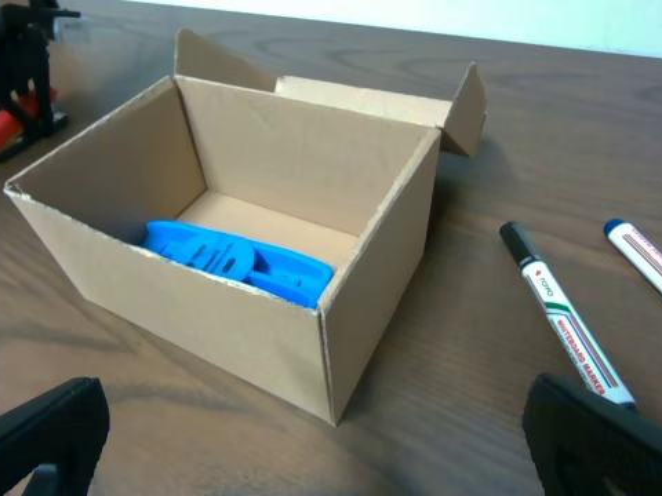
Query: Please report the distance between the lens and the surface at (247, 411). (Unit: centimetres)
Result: 23
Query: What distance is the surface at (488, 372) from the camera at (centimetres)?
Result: 24
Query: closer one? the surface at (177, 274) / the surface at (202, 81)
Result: surface at (177, 274)
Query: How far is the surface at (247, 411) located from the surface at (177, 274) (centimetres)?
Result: 9
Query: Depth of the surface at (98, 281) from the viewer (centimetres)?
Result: 25
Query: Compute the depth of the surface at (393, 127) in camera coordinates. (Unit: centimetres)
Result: 25
